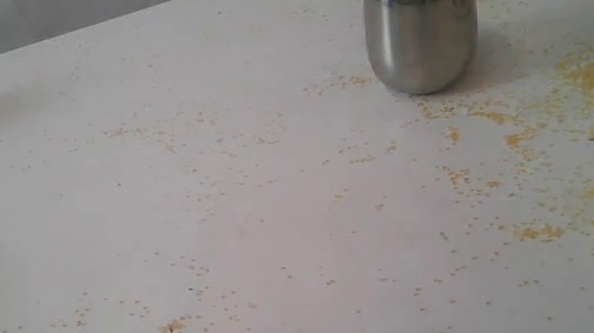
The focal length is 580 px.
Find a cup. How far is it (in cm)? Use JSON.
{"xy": [421, 14], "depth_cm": 35.8}
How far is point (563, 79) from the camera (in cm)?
38.0
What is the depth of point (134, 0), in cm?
75.3
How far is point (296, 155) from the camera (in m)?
0.394
